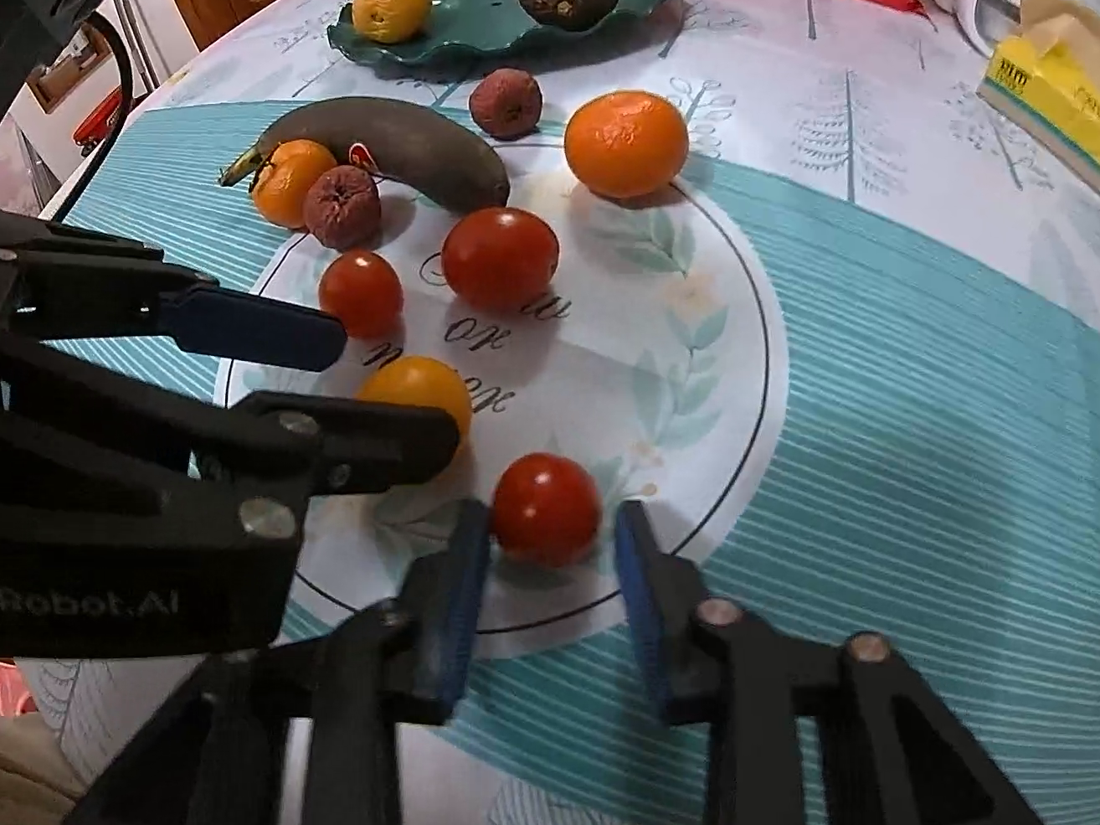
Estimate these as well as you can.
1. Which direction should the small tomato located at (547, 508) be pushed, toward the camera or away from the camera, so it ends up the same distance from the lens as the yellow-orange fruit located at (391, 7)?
away from the camera
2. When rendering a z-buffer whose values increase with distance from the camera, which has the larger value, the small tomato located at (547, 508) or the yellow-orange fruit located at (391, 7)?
the yellow-orange fruit
